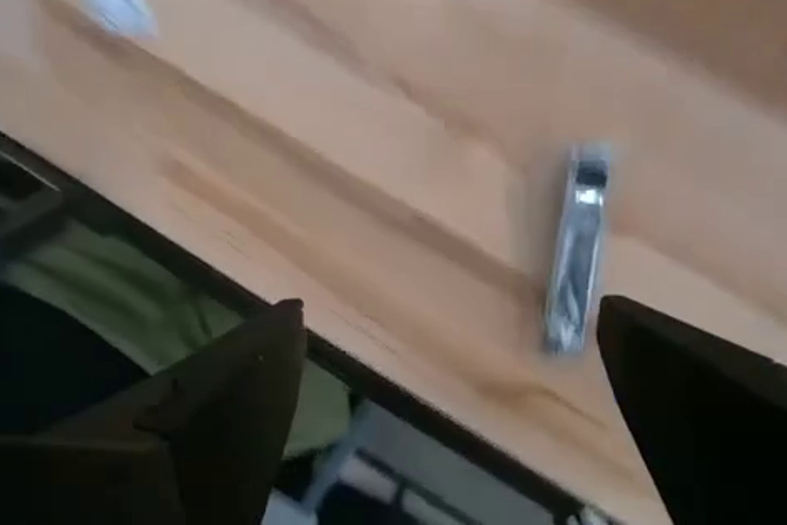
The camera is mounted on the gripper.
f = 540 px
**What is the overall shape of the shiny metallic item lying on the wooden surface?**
Long, narrow and roughly rectangular

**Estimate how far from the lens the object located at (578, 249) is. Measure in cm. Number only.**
18.1

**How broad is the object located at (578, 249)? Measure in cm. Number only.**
1.6

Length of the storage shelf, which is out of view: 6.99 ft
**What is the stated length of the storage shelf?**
6.99 ft

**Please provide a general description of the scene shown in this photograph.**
The slightly blurred photograph shows a light wooden surface with a slender, shiny silver item lying on it and part of a whitish item near the upper left corner. Two dark gripper fingers enter from the lower left and the right. Beyond the dark edge of the surface, green material and other indistinct objects are visible.

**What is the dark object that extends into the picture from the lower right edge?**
A gripper finger

